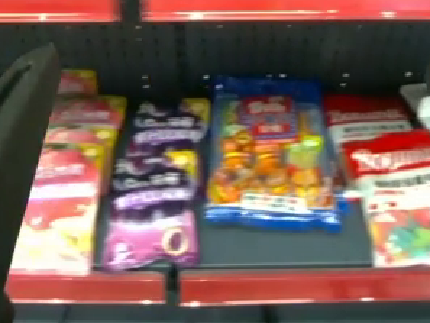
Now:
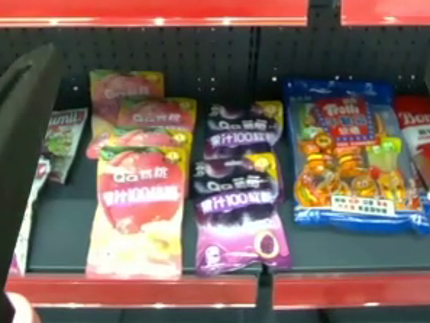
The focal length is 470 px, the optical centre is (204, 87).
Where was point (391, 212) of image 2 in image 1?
[302, 209]
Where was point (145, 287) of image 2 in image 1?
[54, 283]
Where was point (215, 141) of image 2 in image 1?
[139, 138]
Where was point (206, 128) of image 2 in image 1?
[132, 125]
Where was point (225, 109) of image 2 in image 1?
[154, 106]
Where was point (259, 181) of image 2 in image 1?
[177, 178]
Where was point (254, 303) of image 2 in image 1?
[162, 300]
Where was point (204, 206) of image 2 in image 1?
[119, 203]
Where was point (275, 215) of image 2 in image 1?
[187, 212]
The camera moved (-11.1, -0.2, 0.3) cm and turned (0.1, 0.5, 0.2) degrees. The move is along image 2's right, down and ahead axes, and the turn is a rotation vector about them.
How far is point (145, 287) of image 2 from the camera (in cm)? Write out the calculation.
Same point in image 1: (54, 283)
Lens distortion: small
Without the rotation = (54, 283) rotated by (-0.1, -0.5, -0.2) degrees = (50, 285)
Disparity in x = 50 - 145 = -95 px
Pixels from centre = 50 - 204 = -154 px
Depth = (focal length · move right - pixels from centre · move ahead) / disparity = (470 · (-11.1) - (-154) · 0.3) / (-95) = (-5217 - (-46.2)) / (-95) = -5170.8 / (-95) = 54.4 cm
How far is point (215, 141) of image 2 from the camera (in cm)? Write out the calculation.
Same point in image 1: (139, 138)
Lens distortion: small
Without the rotation = (139, 138) rotated by (-0.1, -0.5, -0.2) degrees = (135, 139)
Disparity in x = 135 - 215 = -80 px
Pixels from centre = 135 - 204 = -69 px
Depth = (focal length · move right - pixels from centre · move ahead) / disparity = (470 · (-11.1) - (-69) · 0.3) / (-80) = (-5217 - (-20.7)) / (-80) = -5196.3 / (-80) = 65.0 cm
